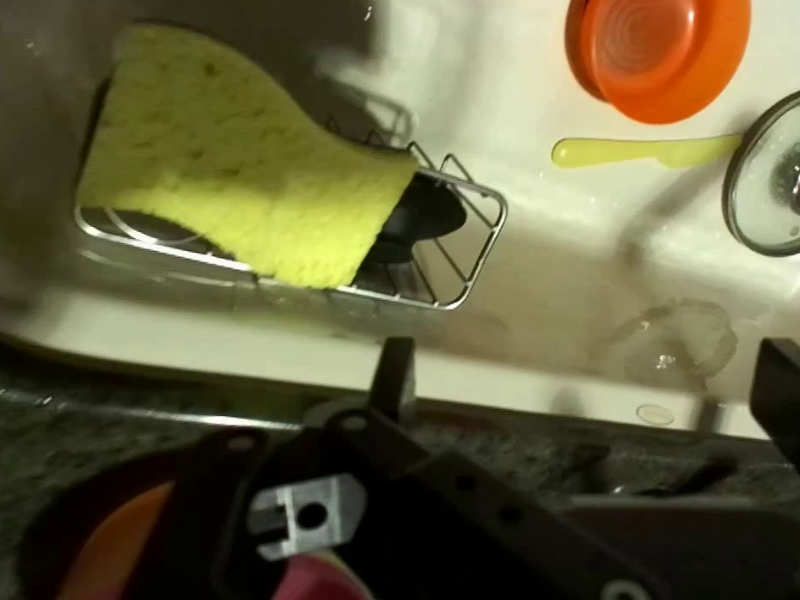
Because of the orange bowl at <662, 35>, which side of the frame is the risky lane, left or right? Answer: Right
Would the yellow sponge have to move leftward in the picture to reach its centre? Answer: No
